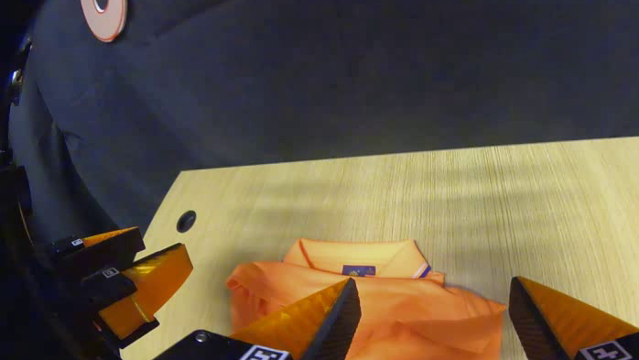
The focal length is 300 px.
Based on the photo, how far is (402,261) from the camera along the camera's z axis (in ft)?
0.98

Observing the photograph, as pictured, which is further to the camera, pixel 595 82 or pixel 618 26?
pixel 595 82

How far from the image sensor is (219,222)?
0.49m

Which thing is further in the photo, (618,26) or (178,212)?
(178,212)

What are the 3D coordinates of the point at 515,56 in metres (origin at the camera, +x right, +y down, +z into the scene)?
(0.190, -0.147, 0.225)

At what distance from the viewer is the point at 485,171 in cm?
33.7

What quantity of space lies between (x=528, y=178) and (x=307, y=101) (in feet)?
1.02

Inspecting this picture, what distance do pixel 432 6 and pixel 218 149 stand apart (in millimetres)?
449

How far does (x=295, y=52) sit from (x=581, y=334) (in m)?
0.36

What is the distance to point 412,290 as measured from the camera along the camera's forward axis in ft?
0.88

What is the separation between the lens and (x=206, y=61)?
351mm

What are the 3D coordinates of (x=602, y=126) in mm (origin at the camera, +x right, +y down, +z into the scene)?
(372, -81, 251)

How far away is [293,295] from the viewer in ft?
1.07

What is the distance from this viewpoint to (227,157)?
55.2cm

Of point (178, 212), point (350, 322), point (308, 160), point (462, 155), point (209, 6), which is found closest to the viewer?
point (350, 322)

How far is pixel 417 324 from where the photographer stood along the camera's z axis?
245 millimetres

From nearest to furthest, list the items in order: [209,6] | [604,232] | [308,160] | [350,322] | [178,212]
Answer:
1. [350,322]
2. [604,232]
3. [209,6]
4. [308,160]
5. [178,212]

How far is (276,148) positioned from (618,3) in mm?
517

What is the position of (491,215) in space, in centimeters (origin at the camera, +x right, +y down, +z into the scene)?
(19.3, 5.0, 29.2)

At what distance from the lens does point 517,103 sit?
27.9 centimetres

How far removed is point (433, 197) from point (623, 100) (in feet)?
0.98

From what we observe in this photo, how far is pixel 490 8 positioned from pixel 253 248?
0.44 metres

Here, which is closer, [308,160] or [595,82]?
[595,82]
